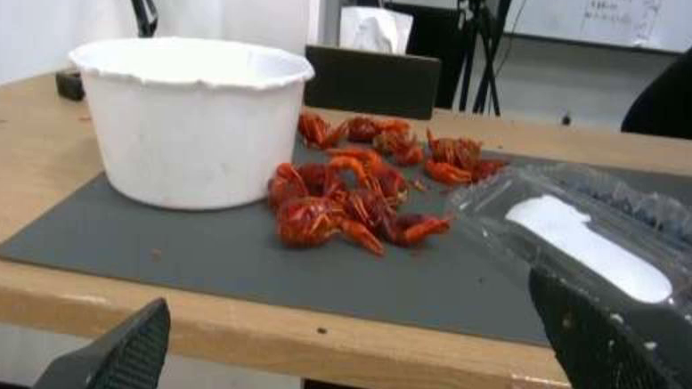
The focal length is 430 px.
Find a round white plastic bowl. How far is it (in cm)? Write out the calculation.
Pixel: (193, 116)
Opposite edges: (93, 123), (296, 123)
Apparent size = 296 - 93 = 203 px
Real size ≈ 18.7 cm
Distance = focal length × real size / apparent size = 430 × 18.7 / 203 = 39.6 cm
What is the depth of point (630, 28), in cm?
231.2
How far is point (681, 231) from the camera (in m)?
0.391
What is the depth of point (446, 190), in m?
0.481
